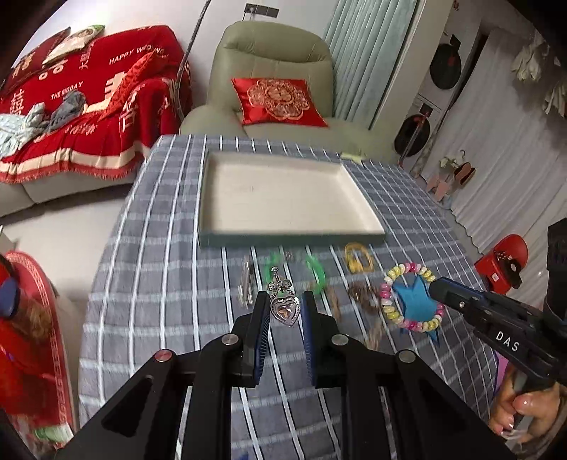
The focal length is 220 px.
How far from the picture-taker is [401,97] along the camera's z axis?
1.039 m

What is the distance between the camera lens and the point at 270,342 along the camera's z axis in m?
0.218

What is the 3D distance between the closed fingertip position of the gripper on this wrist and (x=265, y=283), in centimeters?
13.7

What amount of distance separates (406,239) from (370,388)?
410 mm

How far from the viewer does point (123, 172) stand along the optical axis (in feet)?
2.314

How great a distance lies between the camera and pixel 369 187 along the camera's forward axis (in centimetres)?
48.8

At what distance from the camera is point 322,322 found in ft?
0.305

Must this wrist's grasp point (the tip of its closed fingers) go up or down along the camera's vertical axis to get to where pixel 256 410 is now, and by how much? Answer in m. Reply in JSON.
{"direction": "down", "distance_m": 0.130}

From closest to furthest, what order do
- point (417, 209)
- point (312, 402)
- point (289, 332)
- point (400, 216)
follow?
point (312, 402), point (289, 332), point (400, 216), point (417, 209)

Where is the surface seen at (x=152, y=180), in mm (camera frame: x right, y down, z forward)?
(-238, -110, 327)

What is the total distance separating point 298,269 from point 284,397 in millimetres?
164

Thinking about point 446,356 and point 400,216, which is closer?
point 446,356

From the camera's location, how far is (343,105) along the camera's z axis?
120.2 cm

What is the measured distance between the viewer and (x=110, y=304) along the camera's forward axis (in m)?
0.187

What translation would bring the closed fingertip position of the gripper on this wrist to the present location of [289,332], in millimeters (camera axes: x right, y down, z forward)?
(4, 66, 99)

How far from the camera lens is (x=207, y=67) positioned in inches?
43.96

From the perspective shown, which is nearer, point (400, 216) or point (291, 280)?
point (291, 280)

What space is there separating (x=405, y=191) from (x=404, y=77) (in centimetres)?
103.3

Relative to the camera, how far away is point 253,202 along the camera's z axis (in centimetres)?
34.7

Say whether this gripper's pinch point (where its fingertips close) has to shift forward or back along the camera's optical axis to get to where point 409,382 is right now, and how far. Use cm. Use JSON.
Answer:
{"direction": "back", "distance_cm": 7.9}

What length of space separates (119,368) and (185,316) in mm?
103

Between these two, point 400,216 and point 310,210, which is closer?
point 310,210

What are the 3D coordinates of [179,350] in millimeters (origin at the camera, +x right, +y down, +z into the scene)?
(-110, 112, 187)

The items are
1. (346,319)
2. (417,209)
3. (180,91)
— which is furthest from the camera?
(180,91)

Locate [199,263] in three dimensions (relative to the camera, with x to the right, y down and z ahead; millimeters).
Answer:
(-108, 27, 258)

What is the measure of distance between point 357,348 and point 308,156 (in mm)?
511

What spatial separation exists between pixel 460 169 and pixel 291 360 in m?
2.371
